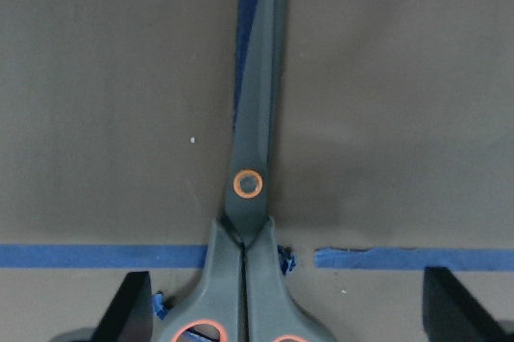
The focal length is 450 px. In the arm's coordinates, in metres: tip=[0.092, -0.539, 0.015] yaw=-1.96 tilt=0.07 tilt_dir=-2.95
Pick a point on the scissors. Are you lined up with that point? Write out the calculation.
Scissors: pixel (241, 298)
Going straight down, the gripper lands at: (279, 260)
Gap right in the picture ~ -0.015 m
Gap up in the picture ~ -0.015 m
Picture right, in the arm's axes = (cos(yaw), sin(yaw)) = (cos(-1.96), sin(-1.96)) = (-0.379, -0.925)
Picture up, in the arm's axes = (-sin(yaw), cos(yaw)) = (0.925, -0.379)
Move = gap right * picture right + gap up * picture up = -0.015 * (-0.379, -0.925) + (-0.015) * (0.925, -0.379) = (-0.008, 0.020) m
Goal = tip + move = (0.092, -0.539) + (-0.008, 0.020) = (0.084, -0.519) m
Length of the move = sqrt((-0.008)**2 + 0.020**2) = 0.022 m
Lined up (within 0.02 m)? 0.022 >= 0.02, so no
